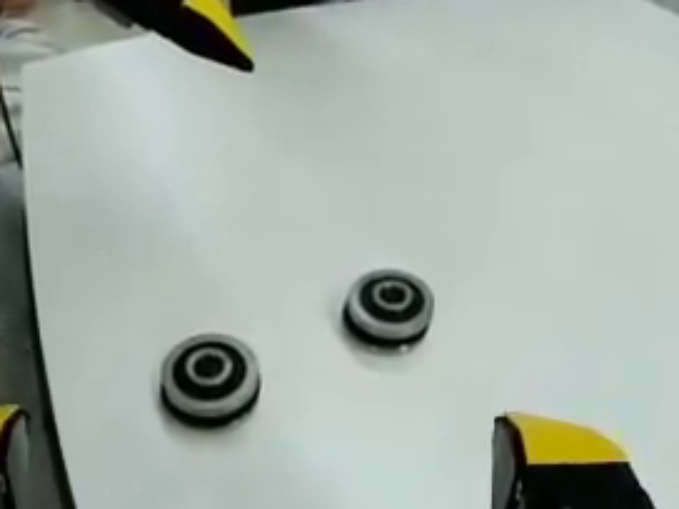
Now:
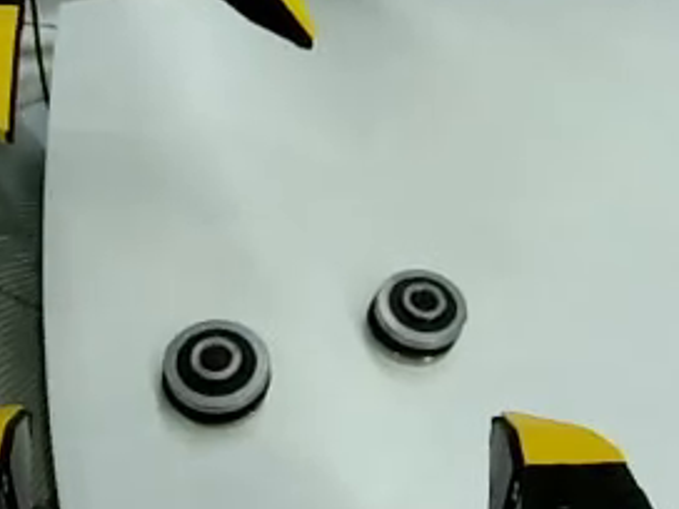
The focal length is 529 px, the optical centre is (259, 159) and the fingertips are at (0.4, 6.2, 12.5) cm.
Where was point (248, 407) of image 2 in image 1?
[242, 409]
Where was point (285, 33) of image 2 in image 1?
[228, 61]
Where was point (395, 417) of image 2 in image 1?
[378, 406]
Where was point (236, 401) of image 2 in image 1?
[231, 404]
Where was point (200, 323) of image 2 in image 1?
[192, 337]
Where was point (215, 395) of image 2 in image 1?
[211, 400]
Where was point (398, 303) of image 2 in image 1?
[368, 300]
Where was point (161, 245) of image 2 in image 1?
[143, 274]
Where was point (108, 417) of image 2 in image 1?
[112, 429]
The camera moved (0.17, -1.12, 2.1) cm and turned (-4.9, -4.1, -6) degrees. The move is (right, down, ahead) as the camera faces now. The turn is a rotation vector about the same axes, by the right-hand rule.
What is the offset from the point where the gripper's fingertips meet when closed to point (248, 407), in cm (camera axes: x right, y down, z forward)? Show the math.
In image 1: (242, 409)
Lens distortion: large, but it has little effect on this depth
Without the rotation = (242, 409) rotated by (4.9, 4.1, 6) degrees = (257, 354)
Disparity in y = 354 - 407 = -53 px
Pixels from centre = 354 - 159 = 195 px
Depth = (focal length · move down - pixels from centre · move ahead) / disparity = (529 · (-1.12) - 195 · 2.1) / (-53) = (-592.48 - 409.5) / (-53) = -1001.98 / (-53) = 18.9 cm
Right of the camera ≈ -0.4 cm
Down from the camera ≈ 9.6 cm
Offset = (right, down, depth) - fingertips = (-0.4, 9.6, 18.9) - (0.4, 6.2, 12.5) = (-0.8, 3.4, 6.4) cm
Between the fingers? no
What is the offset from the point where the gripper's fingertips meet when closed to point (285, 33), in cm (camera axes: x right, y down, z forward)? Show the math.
In image 1: (228, 61)
Lens distortion: too large to triangulate
Depth ≈ 22.6 cm
Right of the camera = (x - centre x) · depth / focal length = (285 - 259) · 22.6 / 529 = 1.1 cm
Down from the camera = (y - centre y) · depth / focal length = (33 - 159) · 22.6 / 529 = -5.4 cm
Offset = (right, down, depth) - fingertips = (1.1, -5.4, 22.6) - (0.4, 6.2, 12.5) = (0.7, -11.6, 10.1) cm
Between the fingers? no
